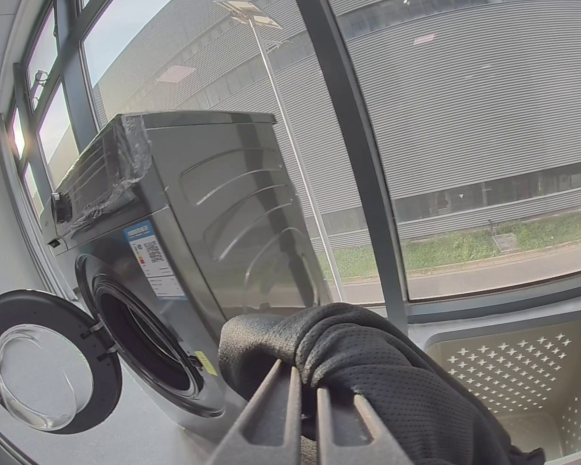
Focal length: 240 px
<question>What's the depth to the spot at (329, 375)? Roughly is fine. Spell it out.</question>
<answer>Seventy-four millimetres.</answer>
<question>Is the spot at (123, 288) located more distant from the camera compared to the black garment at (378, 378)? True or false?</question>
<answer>True.</answer>
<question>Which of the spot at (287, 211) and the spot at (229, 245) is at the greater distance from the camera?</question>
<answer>The spot at (287, 211).</answer>
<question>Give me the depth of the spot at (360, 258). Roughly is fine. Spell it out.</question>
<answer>Nine hundred nine millimetres.</answer>
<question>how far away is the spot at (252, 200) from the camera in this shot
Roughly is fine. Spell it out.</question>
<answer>Four hundred thirty-four millimetres.</answer>
